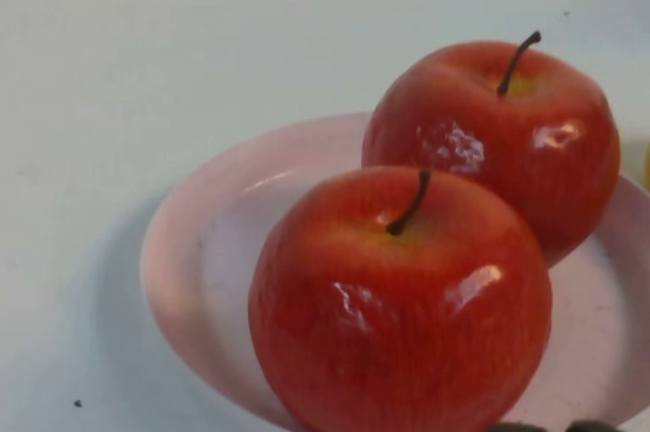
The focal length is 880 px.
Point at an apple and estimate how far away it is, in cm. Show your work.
Pixel: (401, 287)
Edges: (251, 286), (548, 335)
Size in pixels = sqrt((548 - 251)^2 + (335 - 286)^2) = 301 px
Physical size ≈ 7.9 cm
Depth = focal length * physical size / size in pixels = 880 * 7.9 / 301 = 23.1 cm
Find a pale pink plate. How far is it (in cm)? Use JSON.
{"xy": [611, 363], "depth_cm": 28.8}
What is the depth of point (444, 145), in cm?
26.4
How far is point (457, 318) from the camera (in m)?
0.21
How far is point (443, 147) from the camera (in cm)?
26.5
